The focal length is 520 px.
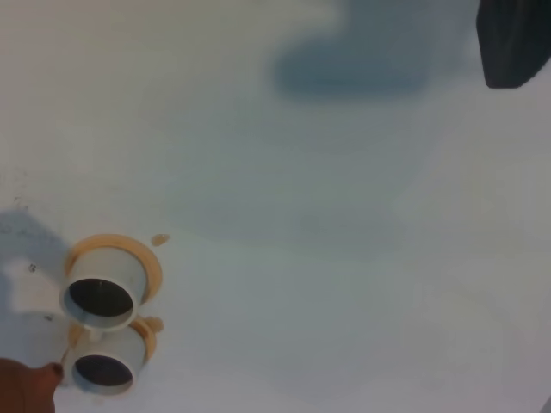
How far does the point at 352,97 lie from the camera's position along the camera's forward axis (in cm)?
27.3

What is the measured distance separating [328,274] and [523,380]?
156mm

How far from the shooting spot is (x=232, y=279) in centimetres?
34.0

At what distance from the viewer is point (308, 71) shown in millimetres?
270

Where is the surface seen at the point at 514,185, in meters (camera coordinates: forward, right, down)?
(0.285, 0.127, -0.013)

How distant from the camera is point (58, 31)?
0.267 meters

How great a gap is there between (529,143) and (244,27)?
0.157 meters

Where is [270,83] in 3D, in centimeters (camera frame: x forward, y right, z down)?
(27.4, -0.5, -6.6)

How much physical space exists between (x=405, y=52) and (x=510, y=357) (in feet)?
0.714

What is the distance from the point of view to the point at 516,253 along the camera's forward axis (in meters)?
0.308

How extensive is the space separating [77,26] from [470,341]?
29.9 cm

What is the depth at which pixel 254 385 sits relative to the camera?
1.255 feet

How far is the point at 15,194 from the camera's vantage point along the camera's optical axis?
0.319 meters

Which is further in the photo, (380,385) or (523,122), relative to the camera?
(380,385)

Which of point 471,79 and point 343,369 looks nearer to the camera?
point 471,79

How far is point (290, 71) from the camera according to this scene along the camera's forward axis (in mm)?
271

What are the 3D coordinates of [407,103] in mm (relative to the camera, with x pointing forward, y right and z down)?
(270, 65, -55)

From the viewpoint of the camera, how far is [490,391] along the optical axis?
0.357 metres

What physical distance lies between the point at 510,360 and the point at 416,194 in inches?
5.63

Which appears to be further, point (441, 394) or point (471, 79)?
point (441, 394)

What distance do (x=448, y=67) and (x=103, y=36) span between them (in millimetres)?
175
